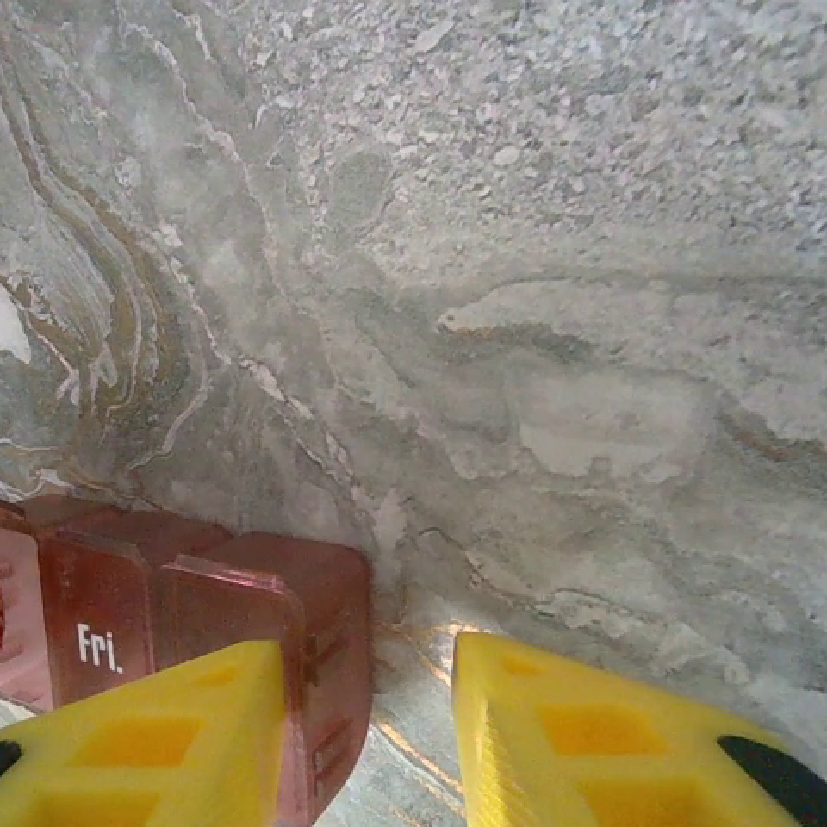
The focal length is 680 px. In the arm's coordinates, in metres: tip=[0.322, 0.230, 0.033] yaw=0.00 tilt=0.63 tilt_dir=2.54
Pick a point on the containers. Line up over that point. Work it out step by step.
Containers: pixel (195, 622)
Spot straight below the gripper: (424, 624)
Offset right in the image ≈ -0.029 m
Offset up in the image ≈ 0.003 m
Image right, in the arm's axes = (cos(yaw), sin(yaw)) = (cos(0.00), sin(0.00)) = (1.000, 0.000)
Image up, in the arm's axes = (-sin(yaw), cos(yaw)) = (0.000, 1.000)
Move = offset right × image right + offset up × image up = -0.029 × (1.000, 0.000) + 0.003 × (0.000, 1.000) = (-0.029, 0.003) m
New position = tip + move = (0.322, 0.230) + (-0.029, 0.003) = (0.293, 0.233) m
Distance to move = √((-0.029)² + 0.003²) = 0.029 m
Lined up before moving (within 0.02 m)? 0.029 ≥ 0.02, so no
